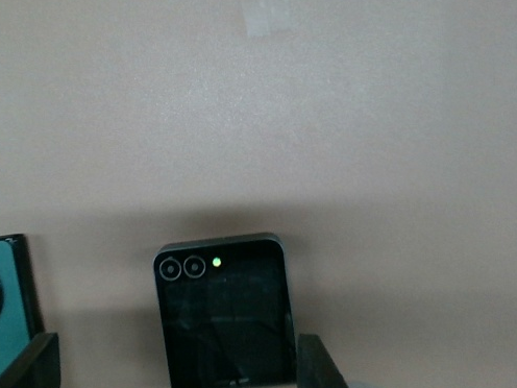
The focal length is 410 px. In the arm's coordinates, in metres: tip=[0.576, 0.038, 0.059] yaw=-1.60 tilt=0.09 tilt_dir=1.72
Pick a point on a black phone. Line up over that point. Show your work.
Black phone: at (223, 294)
Where the gripper would land: (194, 295)
Offset right in the image ≈ 0.016 m
Offset up in the image ≈ 0.000 m
Image right, in the arm's axes = (cos(yaw), sin(yaw)) = (cos(-1.60), sin(-1.60)) = (-0.029, -1.000)
Image up, in the arm's axes = (-sin(yaw), cos(yaw)) = (1.000, -0.029)
Move = offset right * image right + offset up * image up = 0.016 * (-0.029, -1.000) + 0.000 * (1.000, -0.029) = (0.000, -0.016) m
Target = tip + move = (0.576, 0.038) + (0.000, -0.016) = (0.576, 0.022) m
Distance to move = sqrt(0.000^2 + (-0.016)^2) = 0.016 m
Lined up to begin with (within 0.02 m)? 0.016 < 0.02, so yes
